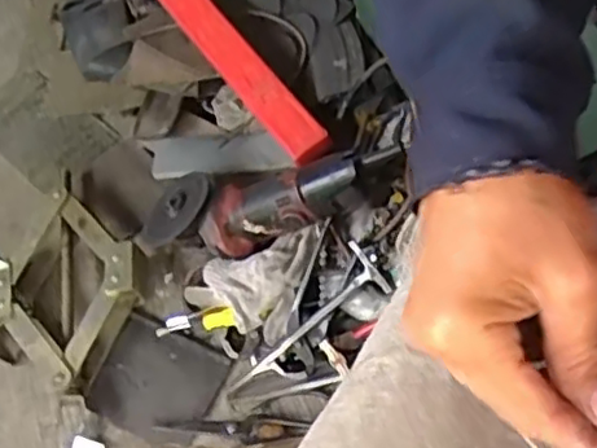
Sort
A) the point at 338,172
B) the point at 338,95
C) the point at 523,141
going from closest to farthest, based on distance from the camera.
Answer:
the point at 523,141 < the point at 338,172 < the point at 338,95

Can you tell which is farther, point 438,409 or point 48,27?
point 48,27

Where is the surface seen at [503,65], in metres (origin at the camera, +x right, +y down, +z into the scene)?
(0.078, -0.060, 0.295)

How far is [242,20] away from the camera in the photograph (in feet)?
2.874

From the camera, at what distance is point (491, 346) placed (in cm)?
27.8

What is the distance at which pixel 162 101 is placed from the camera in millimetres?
914

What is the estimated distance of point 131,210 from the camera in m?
0.905

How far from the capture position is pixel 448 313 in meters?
0.282

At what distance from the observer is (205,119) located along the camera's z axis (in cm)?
89.3

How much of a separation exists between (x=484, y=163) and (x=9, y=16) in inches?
33.16

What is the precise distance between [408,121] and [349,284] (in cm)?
17.2

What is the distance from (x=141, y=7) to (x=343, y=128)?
0.995ft

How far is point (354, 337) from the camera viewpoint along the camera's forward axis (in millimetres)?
770

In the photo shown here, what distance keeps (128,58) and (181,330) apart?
0.319 m

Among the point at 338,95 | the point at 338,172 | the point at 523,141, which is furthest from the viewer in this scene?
the point at 338,95

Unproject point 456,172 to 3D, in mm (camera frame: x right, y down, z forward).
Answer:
(61, -20, 299)

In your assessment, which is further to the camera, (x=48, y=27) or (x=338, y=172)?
(x=48, y=27)

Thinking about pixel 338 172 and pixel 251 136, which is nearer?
pixel 338 172

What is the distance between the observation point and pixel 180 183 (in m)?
0.837

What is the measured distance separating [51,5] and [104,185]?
258 millimetres

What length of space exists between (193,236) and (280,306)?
0.118 metres

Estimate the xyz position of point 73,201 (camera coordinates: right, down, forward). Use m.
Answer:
(-0.248, -0.025, 0.878)

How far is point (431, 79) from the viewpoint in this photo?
31.7 cm
